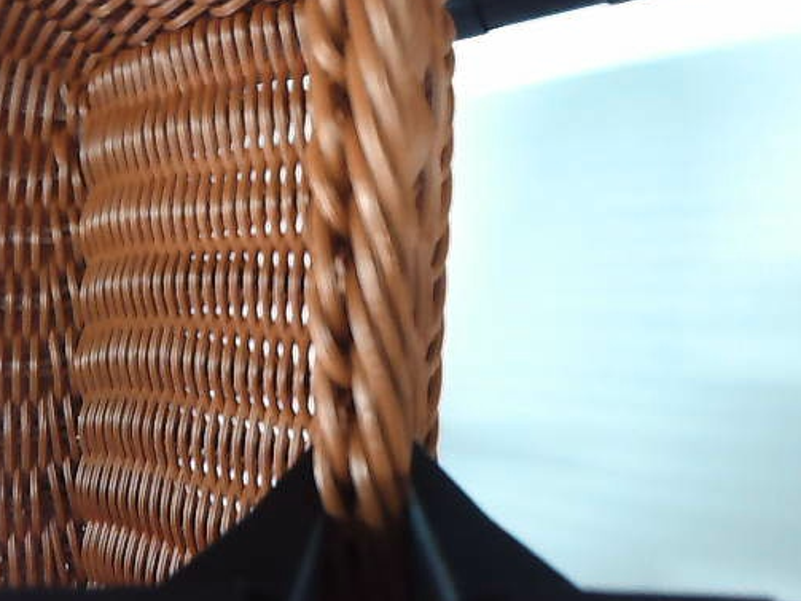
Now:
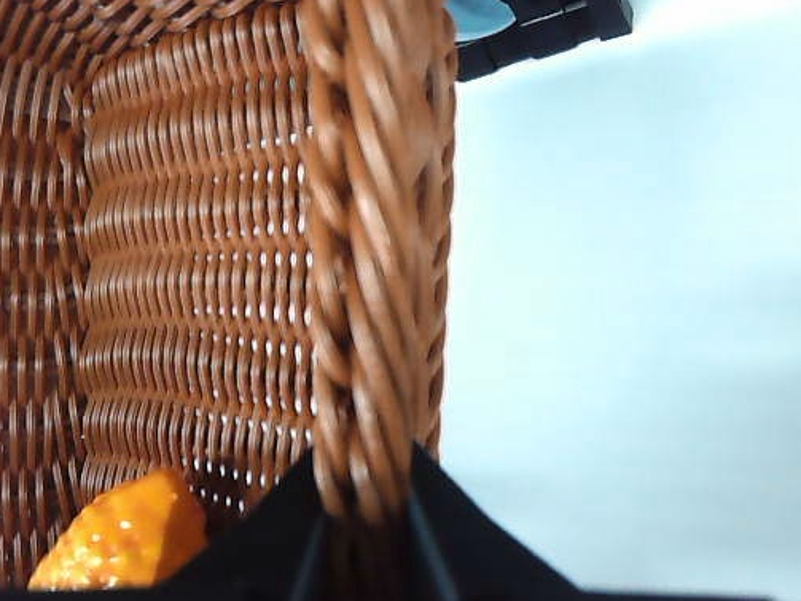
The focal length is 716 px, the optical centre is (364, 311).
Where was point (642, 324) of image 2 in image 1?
out of view
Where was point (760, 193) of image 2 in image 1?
out of view
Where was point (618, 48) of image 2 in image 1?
out of view
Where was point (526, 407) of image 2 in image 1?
[666, 364]
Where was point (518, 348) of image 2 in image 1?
[660, 300]
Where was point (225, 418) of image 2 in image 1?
moved
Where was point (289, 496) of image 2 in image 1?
on the gripper
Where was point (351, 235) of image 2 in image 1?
moved
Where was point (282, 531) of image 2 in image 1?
on the gripper
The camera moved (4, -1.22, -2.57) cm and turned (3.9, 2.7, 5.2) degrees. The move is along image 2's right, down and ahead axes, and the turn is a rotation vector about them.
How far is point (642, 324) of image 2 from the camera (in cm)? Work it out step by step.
Match in image 1: out of view, so can't triangulate
Depth ~ 31.4 cm
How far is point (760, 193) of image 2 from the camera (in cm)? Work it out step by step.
Match in image 1: out of view, so can't triangulate
Depth ~ 30.6 cm
